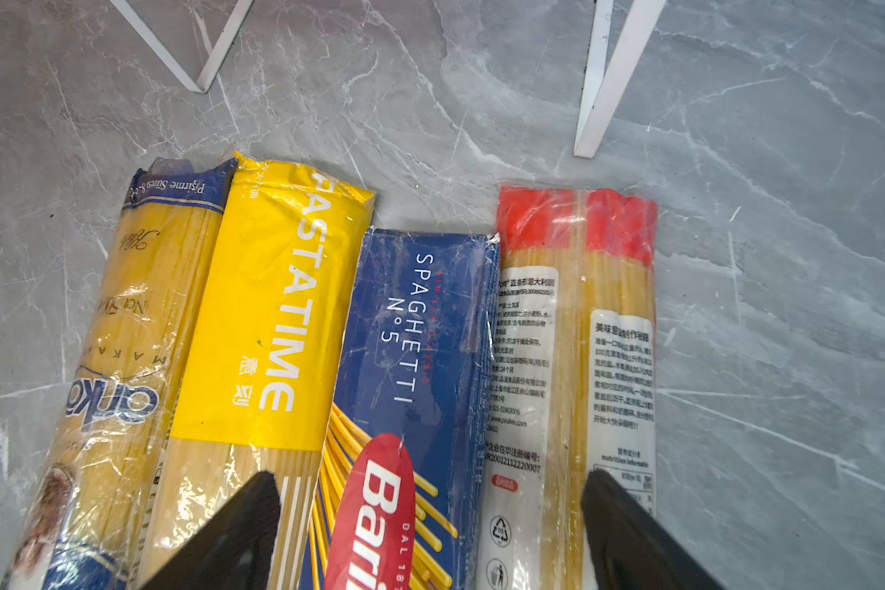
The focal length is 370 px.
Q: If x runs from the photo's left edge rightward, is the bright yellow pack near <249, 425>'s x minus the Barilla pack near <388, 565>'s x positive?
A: no
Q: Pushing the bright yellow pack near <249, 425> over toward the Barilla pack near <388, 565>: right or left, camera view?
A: right
